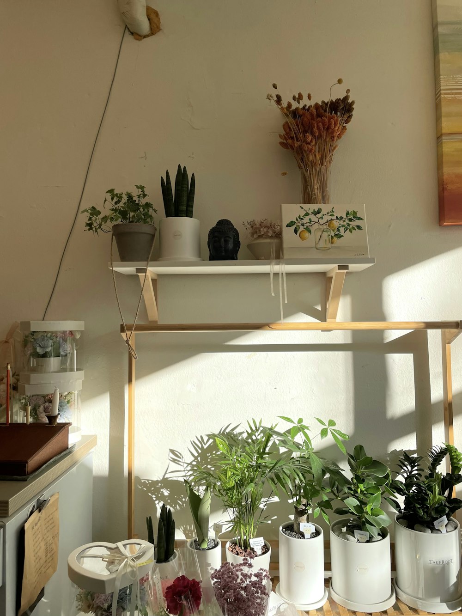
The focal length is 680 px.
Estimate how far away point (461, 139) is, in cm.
214.8
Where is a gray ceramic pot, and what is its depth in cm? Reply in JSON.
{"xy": [134, 240], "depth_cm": 199.3}
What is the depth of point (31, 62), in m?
2.214
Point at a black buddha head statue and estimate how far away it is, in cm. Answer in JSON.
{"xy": [223, 241], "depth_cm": 198.6}
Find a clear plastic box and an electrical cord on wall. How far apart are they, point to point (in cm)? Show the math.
Clear plastic box: pixel (51, 345), depth: about 198.1 cm
Electrical cord on wall: pixel (86, 176), depth: about 218.7 cm
Difference in the image plane: about 53.4 cm
Depth difference = 218.7 - 198.1 = 20.6 cm
Straight-line distance = sqrt(difference in the image plane^2 + depth difference^2) = sqrt(53.4^2 + 20.6^2) = 57.2 cm
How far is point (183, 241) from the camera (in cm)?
200.8
